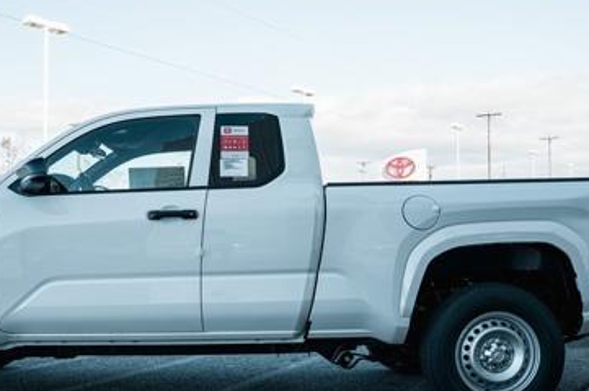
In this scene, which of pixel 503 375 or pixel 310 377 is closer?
pixel 503 375

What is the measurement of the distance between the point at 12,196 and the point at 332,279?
85.3 inches

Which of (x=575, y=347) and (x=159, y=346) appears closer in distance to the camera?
(x=159, y=346)

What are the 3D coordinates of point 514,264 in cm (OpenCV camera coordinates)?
(147, 47, 522)

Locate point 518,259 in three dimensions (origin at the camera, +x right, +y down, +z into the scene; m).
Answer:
(1.49, 0.44, 5.23)

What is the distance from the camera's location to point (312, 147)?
16.6ft

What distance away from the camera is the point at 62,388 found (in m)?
5.89

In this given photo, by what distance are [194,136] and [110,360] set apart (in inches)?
126

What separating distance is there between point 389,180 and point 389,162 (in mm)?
1439

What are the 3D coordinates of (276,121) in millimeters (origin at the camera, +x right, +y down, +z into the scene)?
(-127, -500, 5142)

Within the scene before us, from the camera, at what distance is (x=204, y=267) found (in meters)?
4.75

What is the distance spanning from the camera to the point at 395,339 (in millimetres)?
4927

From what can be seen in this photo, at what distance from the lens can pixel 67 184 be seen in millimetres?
4866

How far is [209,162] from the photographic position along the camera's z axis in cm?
496

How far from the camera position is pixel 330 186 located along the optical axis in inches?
196

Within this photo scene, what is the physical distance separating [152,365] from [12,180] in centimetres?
276

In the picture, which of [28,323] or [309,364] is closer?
[28,323]

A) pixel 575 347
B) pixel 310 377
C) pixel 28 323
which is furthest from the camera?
pixel 575 347

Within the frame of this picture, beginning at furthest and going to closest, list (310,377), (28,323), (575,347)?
(575,347) → (310,377) → (28,323)

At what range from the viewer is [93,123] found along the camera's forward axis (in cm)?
501

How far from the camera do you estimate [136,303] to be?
4693mm

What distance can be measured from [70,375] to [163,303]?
7.50 feet

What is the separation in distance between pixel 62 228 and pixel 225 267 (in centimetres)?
109
